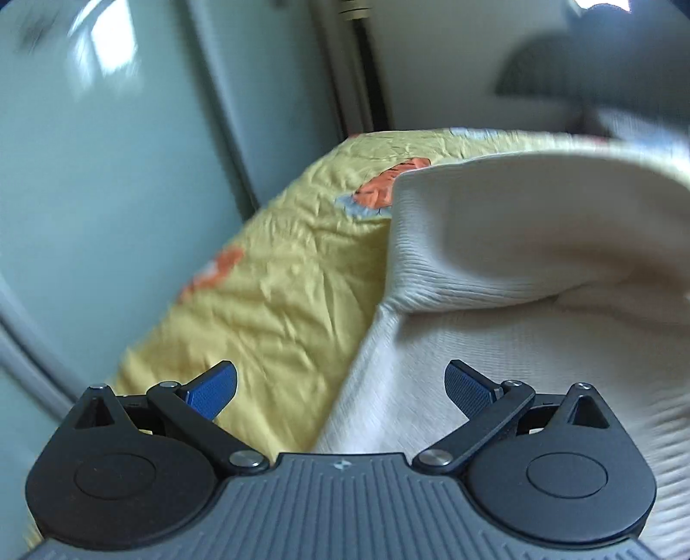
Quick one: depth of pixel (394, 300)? From the viewpoint of this photo, pixel (394, 300) is 21.9 cm away.
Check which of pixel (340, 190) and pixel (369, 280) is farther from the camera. Of the two, pixel (340, 190) and pixel (369, 280), the farther is pixel (340, 190).
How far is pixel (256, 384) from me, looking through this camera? Pixel (256, 384) is at a depth of 21.7 cm.
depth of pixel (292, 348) Pixel (292, 348) appears at a camera distance of 23.8 cm.
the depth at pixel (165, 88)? The depth of pixel (165, 88) is 56.5 cm.
